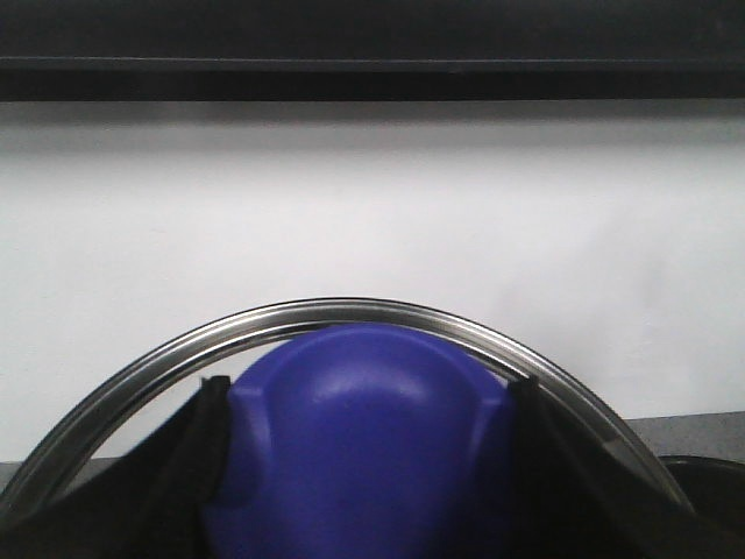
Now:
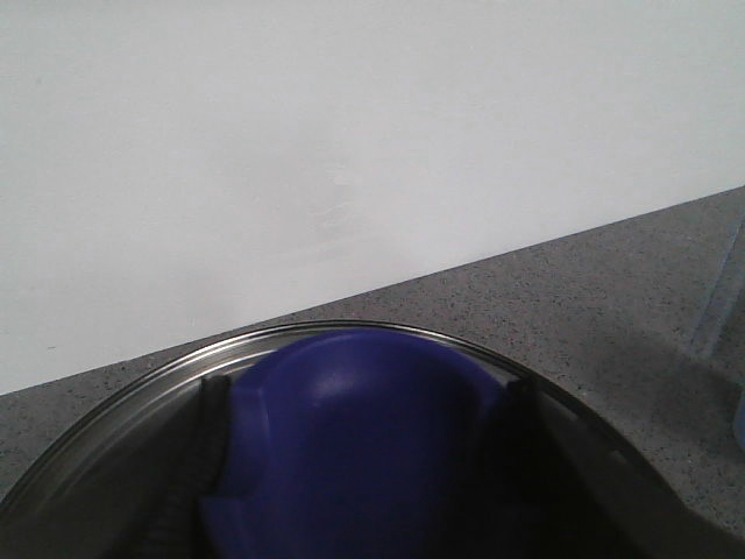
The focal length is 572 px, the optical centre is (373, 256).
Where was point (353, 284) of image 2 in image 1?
[646, 415]
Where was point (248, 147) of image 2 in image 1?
[594, 296]
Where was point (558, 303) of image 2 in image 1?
out of view
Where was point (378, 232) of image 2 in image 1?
[679, 375]
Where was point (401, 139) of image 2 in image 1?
[716, 304]
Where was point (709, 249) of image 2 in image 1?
out of view
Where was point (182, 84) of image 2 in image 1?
[562, 251]
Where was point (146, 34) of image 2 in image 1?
[549, 218]
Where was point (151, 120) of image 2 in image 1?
[536, 272]
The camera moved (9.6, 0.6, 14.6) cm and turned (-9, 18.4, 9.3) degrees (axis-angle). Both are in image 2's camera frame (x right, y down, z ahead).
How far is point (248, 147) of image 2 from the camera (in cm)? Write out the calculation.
In image 1: (594, 296)
Lens distortion: small
Without the rotation = (594, 296) rotated by (9, -18.4, -9.3) degrees = (397, 186)
Disparity in x = 397 - 248 = 149 px
Pixels from centre = 397 - 373 = 24 px
Depth = (focal length · move right - pixels from centre · move ahead) / disparity = (572 · 9.6 - 24 · 14.6) / 149 = (5491.2 - 350.4) / 149 = 5140.8 / 149 = 34.5 cm
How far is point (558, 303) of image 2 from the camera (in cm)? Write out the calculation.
In image 1: out of view, so can't triangulate
Depth ≈ 45.0 cm
